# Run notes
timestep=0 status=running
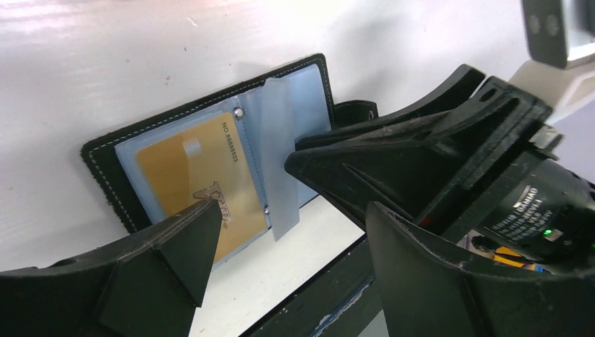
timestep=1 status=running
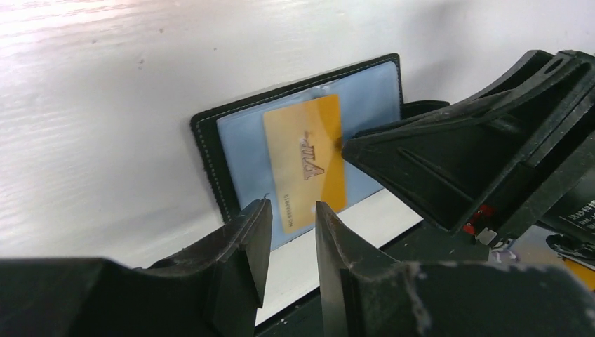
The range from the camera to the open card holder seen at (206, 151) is 16.6 cm.
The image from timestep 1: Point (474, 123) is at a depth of 15.2 cm.
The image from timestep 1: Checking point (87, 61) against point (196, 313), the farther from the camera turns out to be point (87, 61).
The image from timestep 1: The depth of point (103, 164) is 14.5 cm.
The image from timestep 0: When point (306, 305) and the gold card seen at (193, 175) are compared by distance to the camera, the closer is the gold card seen at (193, 175).
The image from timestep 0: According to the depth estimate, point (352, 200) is 18.0 cm from the camera.
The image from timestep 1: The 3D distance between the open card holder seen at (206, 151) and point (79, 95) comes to 6.1 cm.
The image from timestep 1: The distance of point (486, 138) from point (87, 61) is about 19.1 cm.
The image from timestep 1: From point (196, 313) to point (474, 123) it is 15.2 cm.
